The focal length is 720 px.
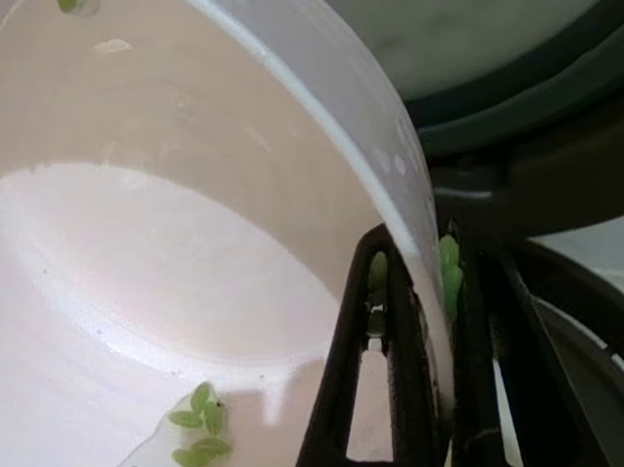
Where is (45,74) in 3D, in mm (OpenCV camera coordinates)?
(-58, -34, 162)

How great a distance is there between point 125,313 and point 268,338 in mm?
40

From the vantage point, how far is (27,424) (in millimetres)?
183

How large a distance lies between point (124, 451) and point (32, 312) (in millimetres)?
43

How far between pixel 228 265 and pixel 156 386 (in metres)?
0.043

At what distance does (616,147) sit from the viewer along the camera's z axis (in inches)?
6.80

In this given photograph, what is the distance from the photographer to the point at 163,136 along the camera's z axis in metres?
0.163

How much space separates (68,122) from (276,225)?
0.052m

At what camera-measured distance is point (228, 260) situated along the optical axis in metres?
0.174

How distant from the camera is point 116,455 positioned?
0.606 feet

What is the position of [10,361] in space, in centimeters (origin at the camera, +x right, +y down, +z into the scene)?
(-7.6, 3.3, 18.6)

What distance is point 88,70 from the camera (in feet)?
0.523

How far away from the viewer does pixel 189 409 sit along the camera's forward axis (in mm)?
190

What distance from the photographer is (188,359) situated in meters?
0.193

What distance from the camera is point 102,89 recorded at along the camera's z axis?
161 millimetres

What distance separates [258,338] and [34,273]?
0.195ft

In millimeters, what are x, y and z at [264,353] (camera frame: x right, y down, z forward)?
(-12, 31, 185)

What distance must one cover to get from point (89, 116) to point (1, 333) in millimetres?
62
